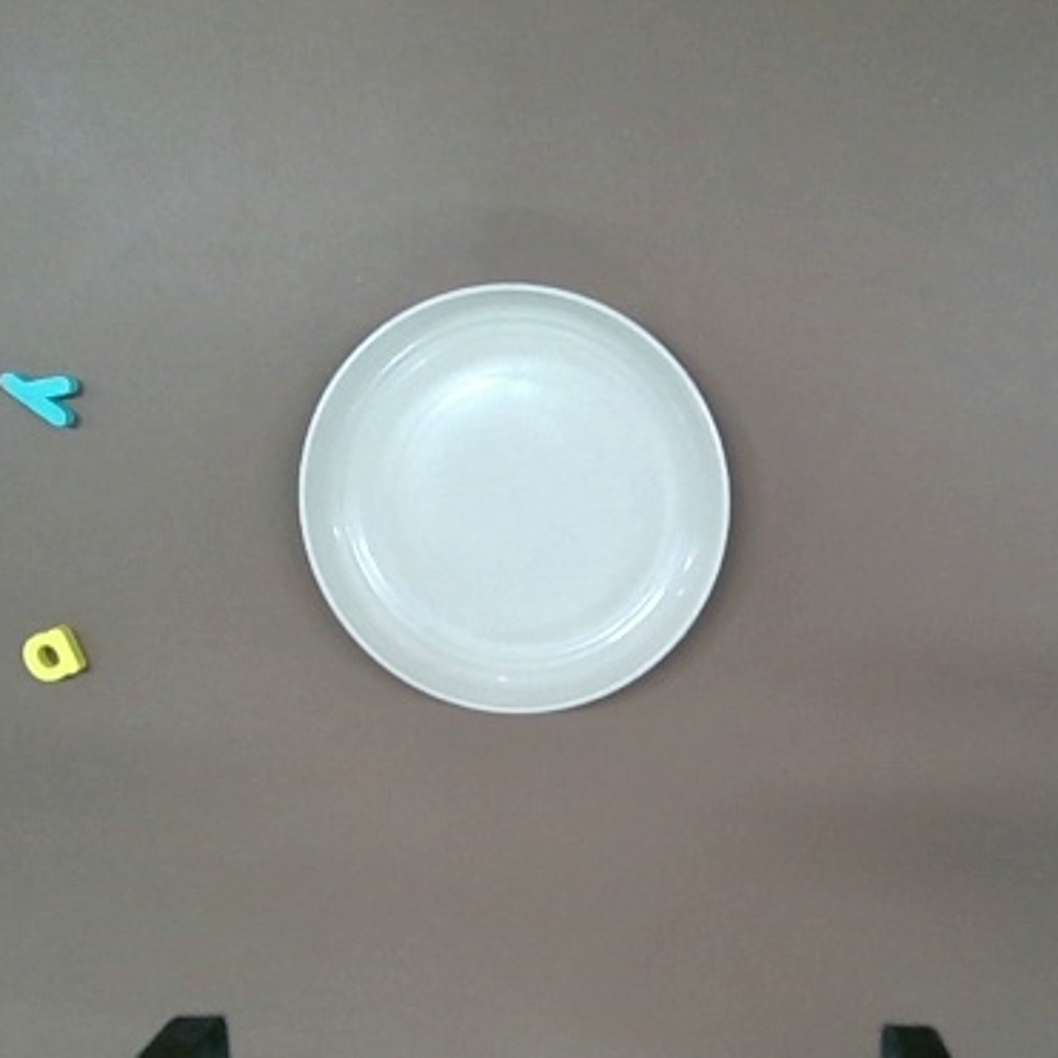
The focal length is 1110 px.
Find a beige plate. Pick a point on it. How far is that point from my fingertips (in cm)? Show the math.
Where the fingertips would meet: at (564, 1047), depth: about 16.4 cm
Beige plate: at (517, 500), depth: about 52.9 cm
Ahead = object depth - fingertip depth = 52.9 - 16.4 = 36.5 cm
Right of the fingertips: about -4.6 cm
Down from the fingertips: about -12.9 cm
Straight-line distance = sqrt(ahead^2 + right^2 + down^2) = sqrt(36.5^2 + (-4.6)^2 + (-12.9)^2) = 39.0 cm
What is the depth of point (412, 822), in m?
0.57
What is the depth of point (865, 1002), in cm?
58.8
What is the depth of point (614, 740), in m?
0.56
